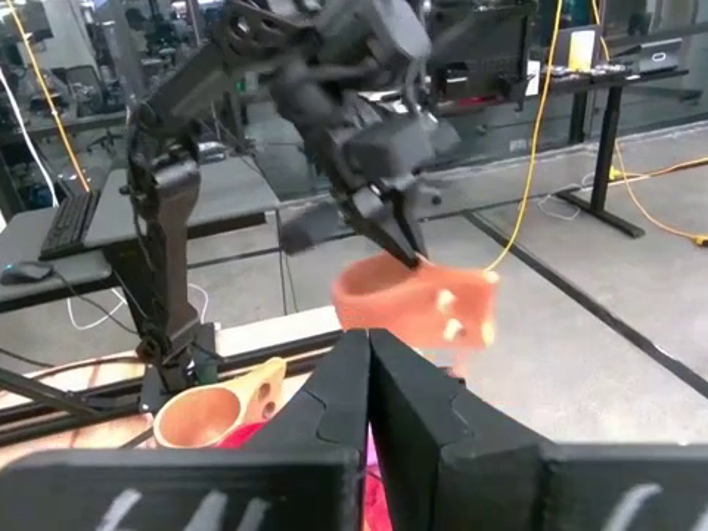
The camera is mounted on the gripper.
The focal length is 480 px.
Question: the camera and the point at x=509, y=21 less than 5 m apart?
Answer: yes

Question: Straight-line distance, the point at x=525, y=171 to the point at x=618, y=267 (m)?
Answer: About 1.69 m apart.

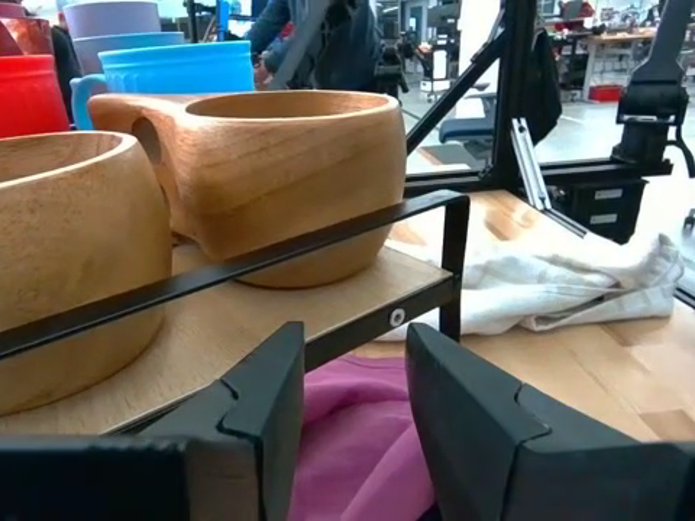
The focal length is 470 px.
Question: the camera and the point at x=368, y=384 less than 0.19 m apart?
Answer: no

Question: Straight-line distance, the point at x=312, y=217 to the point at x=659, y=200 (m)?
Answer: About 3.77 m apart.

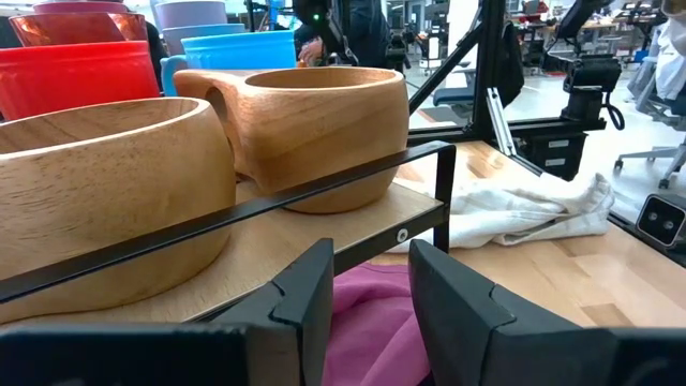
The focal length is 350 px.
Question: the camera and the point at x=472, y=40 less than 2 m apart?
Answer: yes

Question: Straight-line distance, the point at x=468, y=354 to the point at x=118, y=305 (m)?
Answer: About 0.11 m apart.

